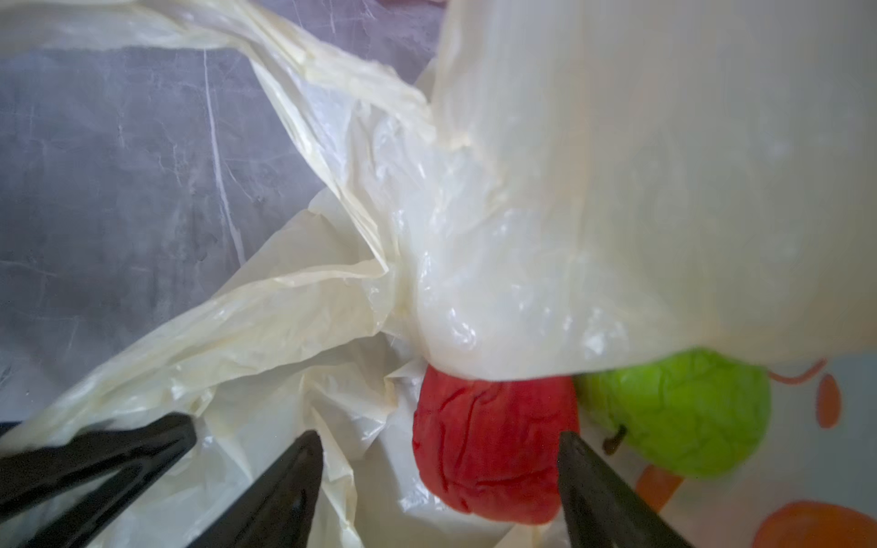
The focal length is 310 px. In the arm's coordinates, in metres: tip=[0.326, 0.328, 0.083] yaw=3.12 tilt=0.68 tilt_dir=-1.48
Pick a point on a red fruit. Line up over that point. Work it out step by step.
Red fruit: pixel (488, 429)
Where the gripper would land: (441, 436)
Offset right in the image ≈ 0.017 m
Offset up in the image ≈ 0.003 m
Image right, in the arm's axes = (cos(yaw), sin(yaw)) = (cos(3.12), sin(3.12)) = (-1.000, 0.022)
Image up, in the arm's axes = (-sin(yaw), cos(yaw)) = (-0.022, -1.000)
Move = offset right * image right + offset up * image up = 0.017 * (-1.000, 0.022) + 0.003 * (-0.022, -1.000) = (-0.017, -0.003) m
Target = tip + move = (0.326, 0.328) + (-0.017, -0.003) = (0.309, 0.325) m
Distance to move = sqrt((-0.017)^2 + (-0.003)^2) = 0.017 m
Already lined up (within 0.02 m)? 0.017 < 0.02, so yes
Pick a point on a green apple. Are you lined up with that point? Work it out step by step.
Green apple: pixel (686, 406)
Where the gripper would land: (441, 436)
Offset right in the image ≈ 0.087 m
Offset up in the image ≈ 0.010 m
Image right, in the arm's axes = (cos(yaw), sin(yaw)) = (cos(3.12), sin(3.12)) = (-1.000, 0.022)
Image up, in the arm's axes = (-sin(yaw), cos(yaw)) = (-0.022, -1.000)
Move = offset right * image right + offset up * image up = 0.087 * (-1.000, 0.022) + 0.010 * (-0.022, -1.000) = (-0.087, -0.008) m
Target = tip + move = (0.326, 0.328) + (-0.087, -0.008) = (0.239, 0.320) m
Distance to move = sqrt((-0.087)^2 + (-0.008)^2) = 0.087 m
Lined up (within 0.02 m)? 0.087 >= 0.02, so no
